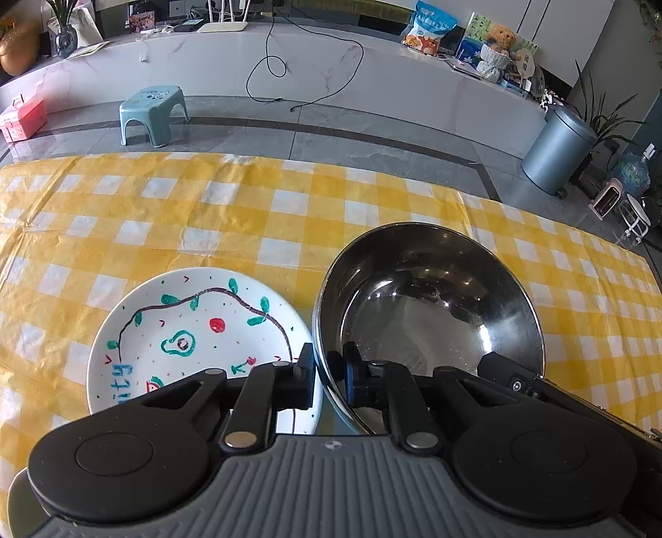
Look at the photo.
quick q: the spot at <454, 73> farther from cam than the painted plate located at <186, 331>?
yes
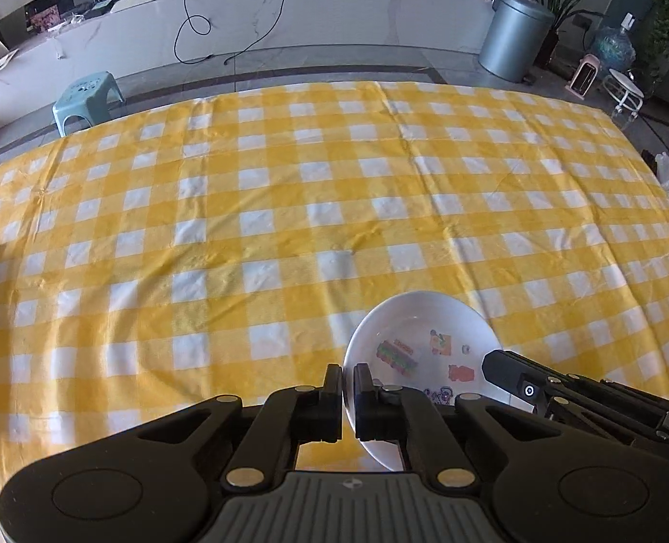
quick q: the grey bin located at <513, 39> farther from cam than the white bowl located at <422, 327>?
yes
